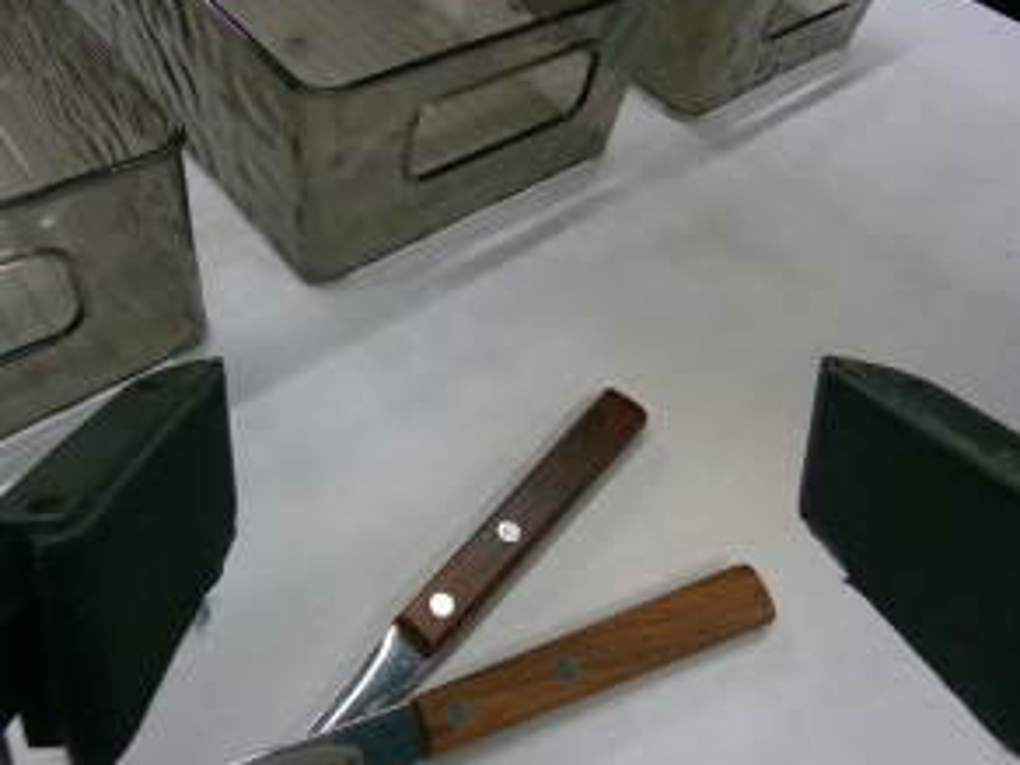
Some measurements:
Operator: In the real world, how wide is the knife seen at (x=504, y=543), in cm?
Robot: about 1.5 cm
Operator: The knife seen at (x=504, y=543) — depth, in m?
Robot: about 0.198 m
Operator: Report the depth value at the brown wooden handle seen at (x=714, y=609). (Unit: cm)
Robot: about 19.3 cm
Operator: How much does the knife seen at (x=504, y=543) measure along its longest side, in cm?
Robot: about 11.8 cm
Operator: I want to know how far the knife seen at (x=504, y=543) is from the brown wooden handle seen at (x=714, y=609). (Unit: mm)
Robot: about 56 mm
